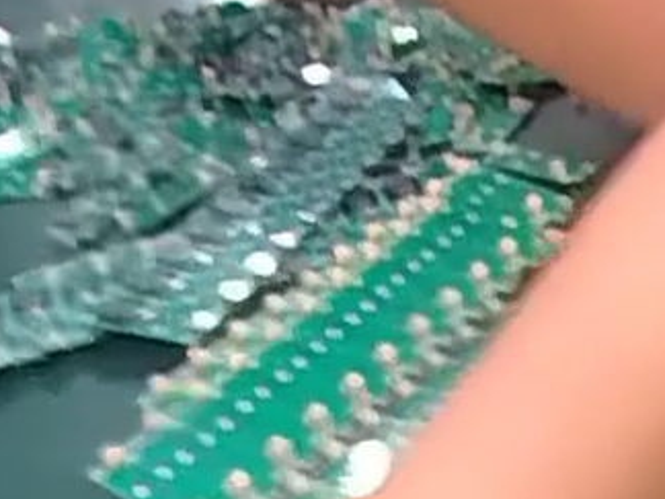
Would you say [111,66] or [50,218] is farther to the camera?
[111,66]

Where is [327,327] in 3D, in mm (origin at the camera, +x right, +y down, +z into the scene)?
(-2, 26, 534)

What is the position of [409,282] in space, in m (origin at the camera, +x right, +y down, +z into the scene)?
(0.027, 0.011, 0.553)

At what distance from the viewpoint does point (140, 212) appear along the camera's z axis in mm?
653

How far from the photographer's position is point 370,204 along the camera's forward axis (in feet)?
2.034

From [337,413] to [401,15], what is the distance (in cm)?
28.7

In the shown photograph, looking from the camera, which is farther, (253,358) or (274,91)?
(274,91)

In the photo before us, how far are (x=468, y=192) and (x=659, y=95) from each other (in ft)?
0.369

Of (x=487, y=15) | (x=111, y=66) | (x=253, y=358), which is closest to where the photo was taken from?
(x=253, y=358)

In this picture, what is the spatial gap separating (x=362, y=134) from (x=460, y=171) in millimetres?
53

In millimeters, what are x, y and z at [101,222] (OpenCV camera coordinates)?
(-90, -10, 646)

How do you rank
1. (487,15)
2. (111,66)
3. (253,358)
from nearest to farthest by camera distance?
(253,358), (487,15), (111,66)

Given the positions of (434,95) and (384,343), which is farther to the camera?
(434,95)

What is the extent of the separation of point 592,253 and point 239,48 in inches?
17.52

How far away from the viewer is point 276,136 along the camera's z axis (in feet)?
2.184

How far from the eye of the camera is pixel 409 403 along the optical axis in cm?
51.2

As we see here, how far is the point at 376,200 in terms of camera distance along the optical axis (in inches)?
24.53

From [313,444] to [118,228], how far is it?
18.4 cm

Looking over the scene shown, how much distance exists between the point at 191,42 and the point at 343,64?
10.1 centimetres

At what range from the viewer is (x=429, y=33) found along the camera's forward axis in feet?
2.392

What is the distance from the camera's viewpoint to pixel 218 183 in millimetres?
643

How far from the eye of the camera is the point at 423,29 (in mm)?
730

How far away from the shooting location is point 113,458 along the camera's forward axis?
483 millimetres
